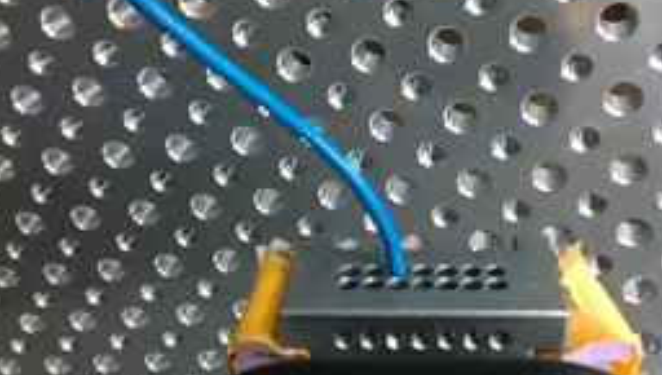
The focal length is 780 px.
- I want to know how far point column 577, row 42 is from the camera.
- 17.9 cm
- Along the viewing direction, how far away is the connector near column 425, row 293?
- 11.5 cm
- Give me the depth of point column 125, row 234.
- 24.8 cm
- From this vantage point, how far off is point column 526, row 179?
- 20.2 cm
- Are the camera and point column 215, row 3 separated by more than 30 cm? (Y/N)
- N
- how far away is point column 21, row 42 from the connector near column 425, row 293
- 15.1 cm
